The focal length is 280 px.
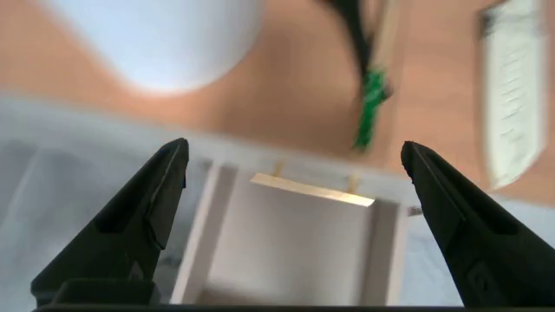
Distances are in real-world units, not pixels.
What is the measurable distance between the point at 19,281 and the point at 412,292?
1372mm

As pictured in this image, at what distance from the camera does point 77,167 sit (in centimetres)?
108.0

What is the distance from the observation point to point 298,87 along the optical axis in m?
0.27

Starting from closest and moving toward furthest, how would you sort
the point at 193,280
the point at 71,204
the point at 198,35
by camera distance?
the point at 198,35
the point at 193,280
the point at 71,204

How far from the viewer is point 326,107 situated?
10.44 inches

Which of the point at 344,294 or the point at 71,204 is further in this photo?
the point at 71,204

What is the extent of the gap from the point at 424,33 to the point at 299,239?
45.5 cm

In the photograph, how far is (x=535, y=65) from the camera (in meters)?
0.27

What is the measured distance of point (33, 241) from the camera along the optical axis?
3.408 ft

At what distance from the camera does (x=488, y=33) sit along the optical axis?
28.2 cm

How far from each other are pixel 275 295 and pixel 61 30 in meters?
0.56

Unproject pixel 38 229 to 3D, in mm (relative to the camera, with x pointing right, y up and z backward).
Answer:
(-881, -276, -1045)

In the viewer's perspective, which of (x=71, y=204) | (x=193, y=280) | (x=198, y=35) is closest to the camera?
(x=198, y=35)

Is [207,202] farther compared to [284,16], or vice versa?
[207,202]

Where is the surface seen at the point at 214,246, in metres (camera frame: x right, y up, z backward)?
(-0.130, -0.194, -0.598)

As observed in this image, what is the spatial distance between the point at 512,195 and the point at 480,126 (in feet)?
0.21

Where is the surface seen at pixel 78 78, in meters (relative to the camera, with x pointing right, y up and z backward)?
(-0.195, 0.075, -0.278)

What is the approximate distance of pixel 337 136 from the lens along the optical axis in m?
0.26

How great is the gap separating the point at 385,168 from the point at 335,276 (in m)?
0.41

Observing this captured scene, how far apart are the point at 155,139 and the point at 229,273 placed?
35.6cm

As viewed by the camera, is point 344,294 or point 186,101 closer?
point 186,101

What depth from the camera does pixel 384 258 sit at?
503mm

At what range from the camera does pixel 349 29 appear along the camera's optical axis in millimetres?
295
